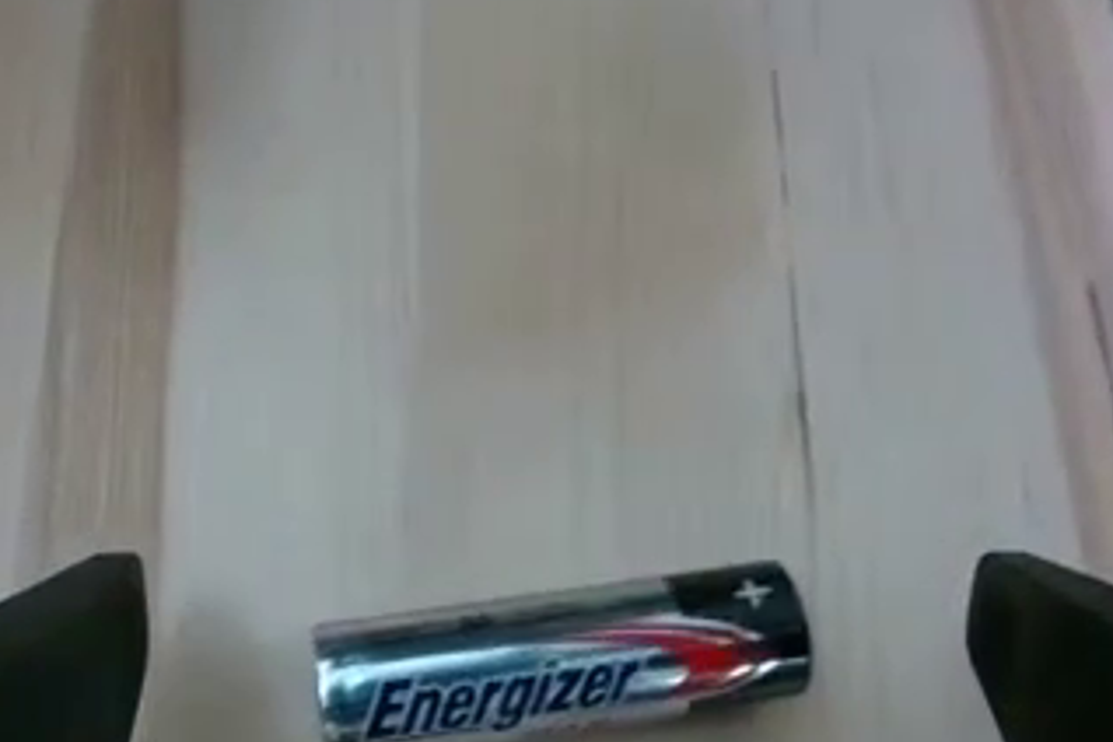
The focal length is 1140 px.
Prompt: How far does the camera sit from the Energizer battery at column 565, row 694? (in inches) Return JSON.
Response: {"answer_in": 4}

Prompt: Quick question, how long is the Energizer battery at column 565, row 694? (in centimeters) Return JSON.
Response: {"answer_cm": 5}

